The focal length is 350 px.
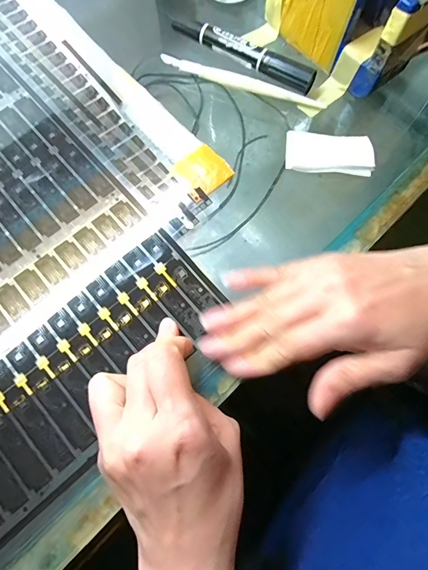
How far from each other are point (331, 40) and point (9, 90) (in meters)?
0.28

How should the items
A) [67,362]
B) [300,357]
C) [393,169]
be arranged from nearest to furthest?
[300,357] → [67,362] → [393,169]

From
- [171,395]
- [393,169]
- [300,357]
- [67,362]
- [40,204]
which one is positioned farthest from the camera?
[393,169]

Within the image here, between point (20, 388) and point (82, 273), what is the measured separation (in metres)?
0.08

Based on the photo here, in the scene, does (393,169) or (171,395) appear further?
(393,169)

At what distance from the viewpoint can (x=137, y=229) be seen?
26.0 centimetres

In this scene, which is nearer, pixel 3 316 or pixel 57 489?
pixel 57 489

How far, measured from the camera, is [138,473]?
0.556 ft

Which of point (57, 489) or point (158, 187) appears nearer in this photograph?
point (57, 489)

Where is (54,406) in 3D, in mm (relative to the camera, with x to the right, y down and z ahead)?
(-101, 77, 224)

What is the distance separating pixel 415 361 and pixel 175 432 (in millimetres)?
137

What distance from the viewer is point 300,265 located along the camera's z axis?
0.774 ft

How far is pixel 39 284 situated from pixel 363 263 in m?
0.22

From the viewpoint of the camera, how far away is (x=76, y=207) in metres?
0.27

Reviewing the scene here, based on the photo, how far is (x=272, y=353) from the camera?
0.22 m

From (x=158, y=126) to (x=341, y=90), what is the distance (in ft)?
0.54

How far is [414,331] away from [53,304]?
0.23 meters

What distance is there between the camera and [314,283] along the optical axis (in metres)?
0.22

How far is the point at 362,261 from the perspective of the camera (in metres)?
0.22

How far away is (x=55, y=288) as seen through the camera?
9.61 inches

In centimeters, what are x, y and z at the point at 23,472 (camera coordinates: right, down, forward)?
(-11.6, 11.4, 21.3)

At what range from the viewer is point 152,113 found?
0.30 metres

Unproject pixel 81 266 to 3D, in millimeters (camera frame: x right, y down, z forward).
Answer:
(-94, -13, 249)
